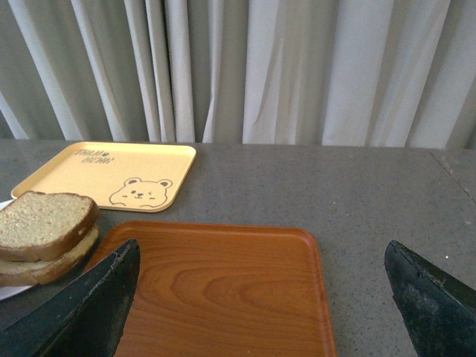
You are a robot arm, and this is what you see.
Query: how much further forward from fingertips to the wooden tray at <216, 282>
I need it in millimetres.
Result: 185 millimetres
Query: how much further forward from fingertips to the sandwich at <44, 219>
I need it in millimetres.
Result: 222 millimetres
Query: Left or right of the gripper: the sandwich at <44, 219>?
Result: left
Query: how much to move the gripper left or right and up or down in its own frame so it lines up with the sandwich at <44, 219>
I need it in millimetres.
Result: 254 millimetres to the left, 157 millimetres down
